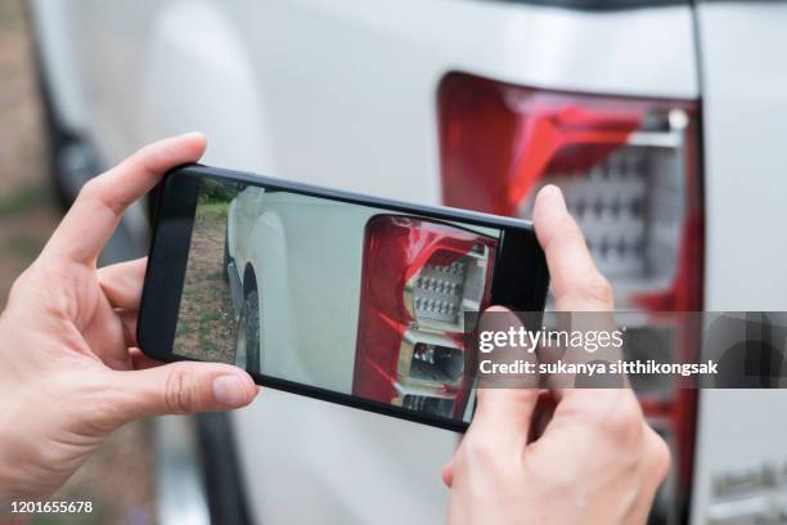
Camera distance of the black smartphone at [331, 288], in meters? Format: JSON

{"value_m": 0.554}

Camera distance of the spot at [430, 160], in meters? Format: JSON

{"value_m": 0.593}

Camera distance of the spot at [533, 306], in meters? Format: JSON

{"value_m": 0.517}

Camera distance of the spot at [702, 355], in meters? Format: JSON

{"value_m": 0.584}

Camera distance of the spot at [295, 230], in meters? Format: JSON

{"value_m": 0.555}

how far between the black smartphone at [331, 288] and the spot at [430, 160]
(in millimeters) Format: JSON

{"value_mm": 75}

